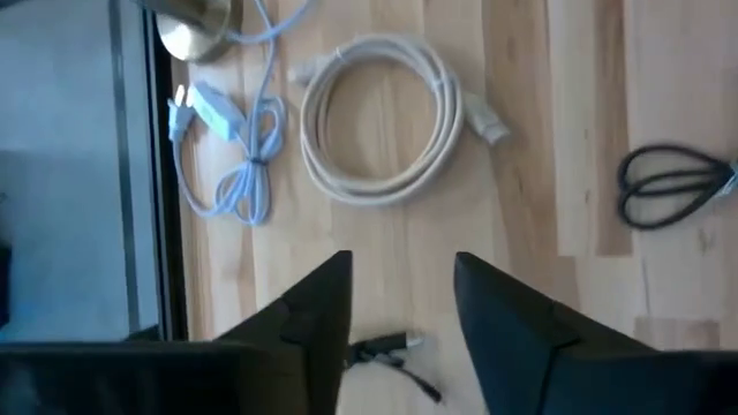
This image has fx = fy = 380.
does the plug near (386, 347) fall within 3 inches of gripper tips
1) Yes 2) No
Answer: 2
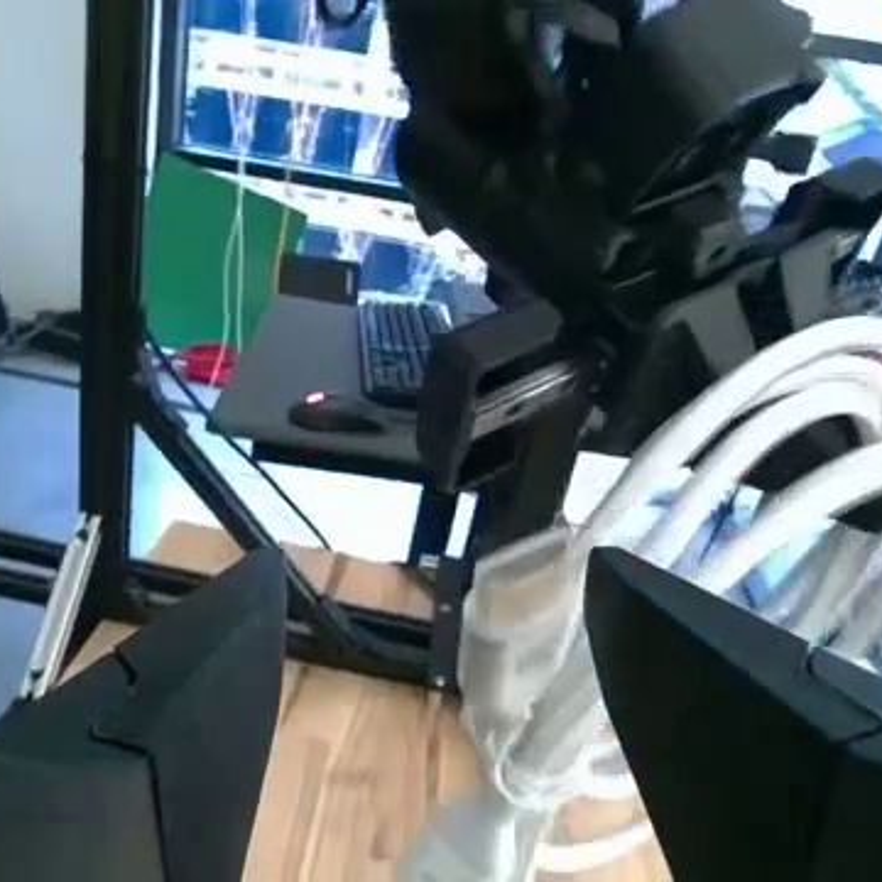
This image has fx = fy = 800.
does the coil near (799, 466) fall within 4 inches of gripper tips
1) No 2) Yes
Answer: 1
